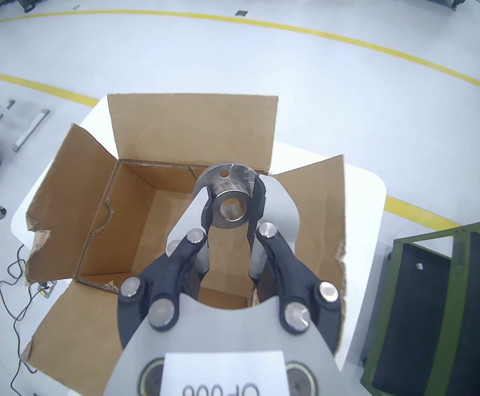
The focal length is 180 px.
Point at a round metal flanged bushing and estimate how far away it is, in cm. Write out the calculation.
Pixel: (230, 182)
Endpoints: (217, 227), (228, 163)
Apparent size = √((228 - 217)² + (227 - 163)²) = 65 px
Physical size ≈ 4.9 cm
Distance = focal length × physical size / apparent size = 180 × 4.9 / 65 = 13.6 cm
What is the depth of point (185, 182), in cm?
41.3
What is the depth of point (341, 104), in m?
1.378
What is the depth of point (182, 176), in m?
0.384
